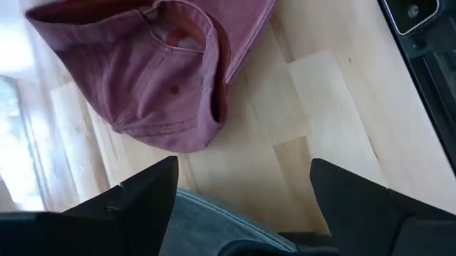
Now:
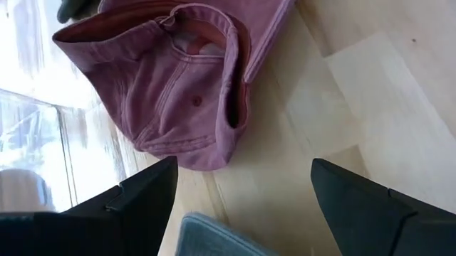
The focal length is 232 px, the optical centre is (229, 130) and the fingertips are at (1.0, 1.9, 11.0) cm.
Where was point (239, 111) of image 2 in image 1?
[220, 107]
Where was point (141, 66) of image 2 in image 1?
[117, 50]
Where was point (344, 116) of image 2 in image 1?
[297, 113]
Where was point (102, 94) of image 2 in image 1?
[74, 74]
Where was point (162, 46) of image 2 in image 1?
[140, 32]
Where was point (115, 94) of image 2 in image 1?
[89, 75]
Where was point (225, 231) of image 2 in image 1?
[204, 201]
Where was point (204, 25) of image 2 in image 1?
[184, 19]
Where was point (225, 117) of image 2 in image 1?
[210, 112]
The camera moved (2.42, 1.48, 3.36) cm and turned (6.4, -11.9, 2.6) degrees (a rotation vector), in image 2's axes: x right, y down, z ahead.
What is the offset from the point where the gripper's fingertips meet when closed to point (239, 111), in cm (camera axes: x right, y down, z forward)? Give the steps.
Same point in image 1: (220, 107)
Lens distortion: small
Without the rotation = (220, 107) rotated by (-6.4, 11.9, -2.6) degrees = (268, 132)
Disparity in x = 268 - 239 = 29 px
Pixels from centre = 268 - 229 = 39 px
Depth = (focal length × move right - pixels from centre × move ahead) / disparity = (232 × 2.42 - 39 × 3.36) / 29 = (561.44 - 131.04) / 29 = 430.4 / 29 = 14.8 cm
Right of the camera = (x - centre x) × depth / focal length = (239 - 229) × 14.8 / 232 = 0.6 cm
Down from the camera = (y - centre y) × depth / focal length = (111 - 130) × 14.8 / 232 = -1.2 cm
From the fingertips = (right, down, depth) - fingertips = (0.6, -1.2, 14.8) - (1.0, 1.9, 11.0) = (-0.4, -3.1, 3.8) cm
Between the fingers? no
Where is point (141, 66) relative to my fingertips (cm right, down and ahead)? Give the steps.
Same point in image 1: (117, 50)
Lens distortion: small
Without the rotation = (117, 50) rotated by (-6.4, 11.9, -2.6) degrees = (171, 86)
Disparity in x = 171 - 141 = 30 px
Pixels from centre = 171 - 229 = -58 px
Depth = (focal length × move right - pixels from centre × move ahead) / disparity = (232 × 2.42 - (-58) × 3.36) / 30 = (561.44 - (-194.88)) / 30 = 756.32 / 30 = 25.2 cm
Right of the camera = (x - centre x) × depth / focal length = (141 - 229) × 25.2 / 232 = -9.6 cm
Down from the camera = (y - centre y) × depth / focal length = (66 - 130) × 25.2 / 232 = -7.0 cm
From the fingertips = (right, down, depth) - fingertips = (-9.6, -7.0, 25.2) - (1.0, 1.9, 11.0) = (-10.6, -8.9, 14.2) cm
Between the fingers? no
